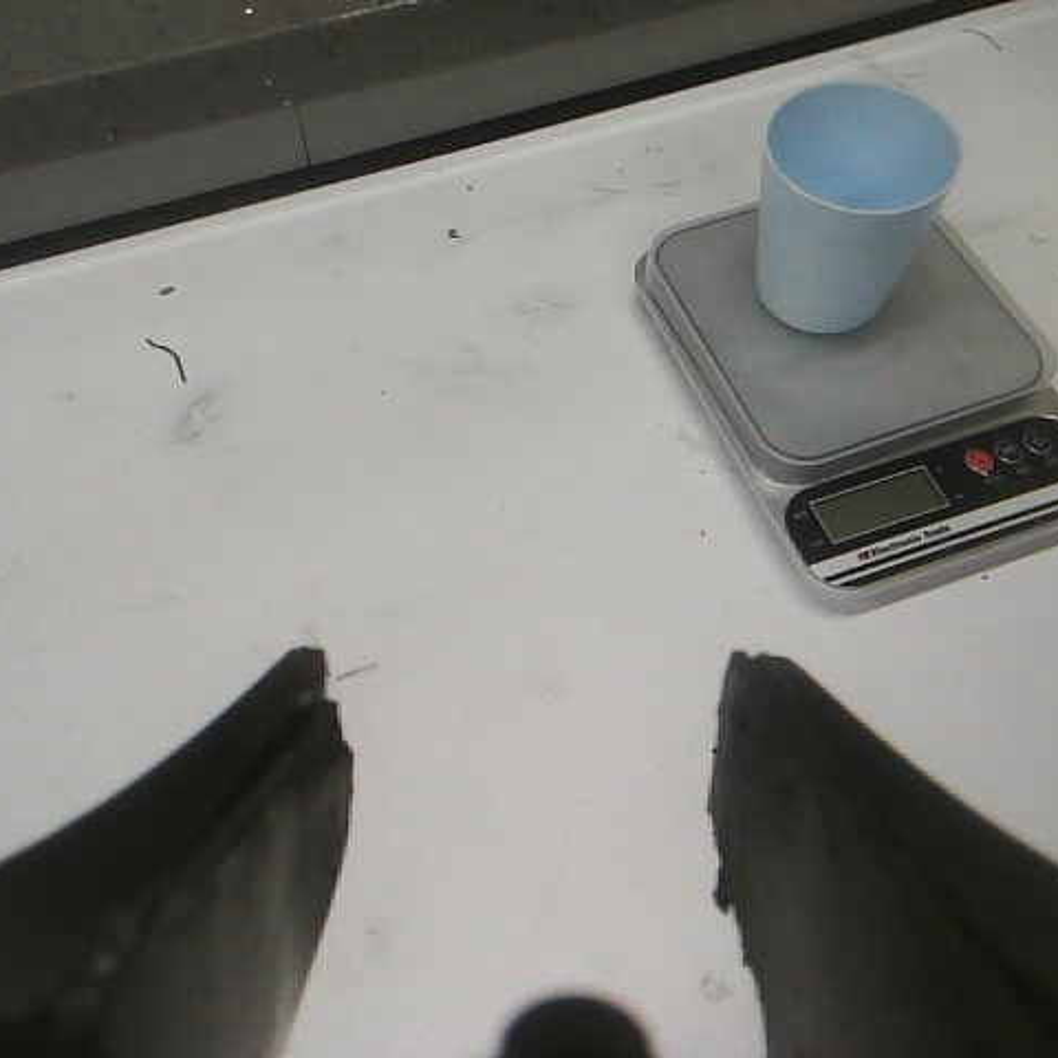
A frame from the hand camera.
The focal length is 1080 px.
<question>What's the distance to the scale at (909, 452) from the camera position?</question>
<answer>0.459 meters</answer>
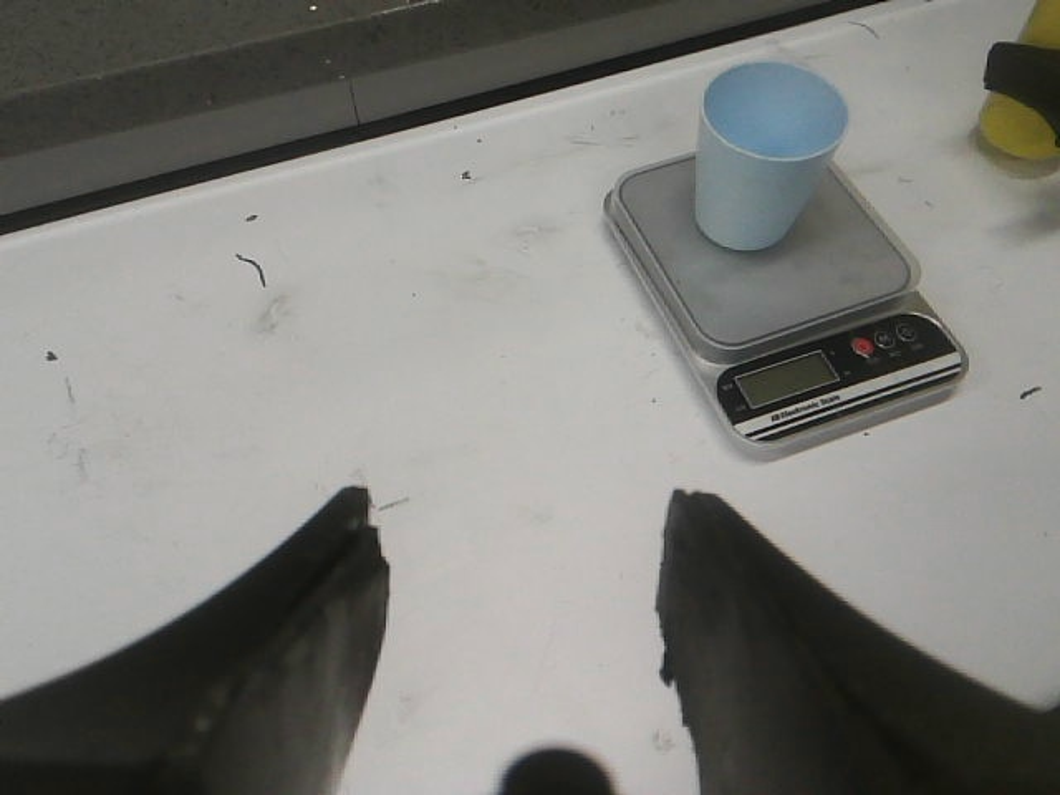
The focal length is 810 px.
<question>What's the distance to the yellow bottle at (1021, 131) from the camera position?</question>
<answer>0.539 meters</answer>
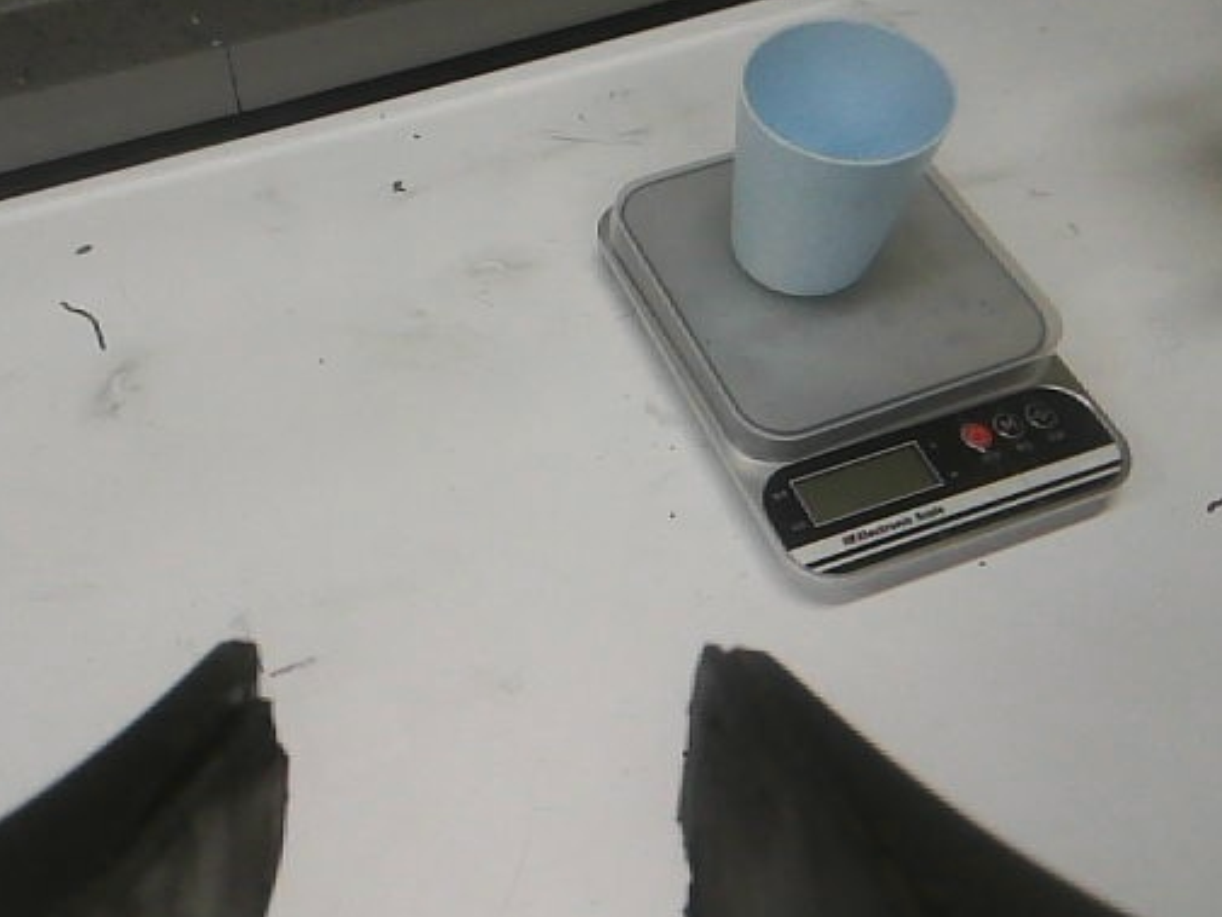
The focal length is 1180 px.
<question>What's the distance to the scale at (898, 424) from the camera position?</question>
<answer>0.458 meters</answer>
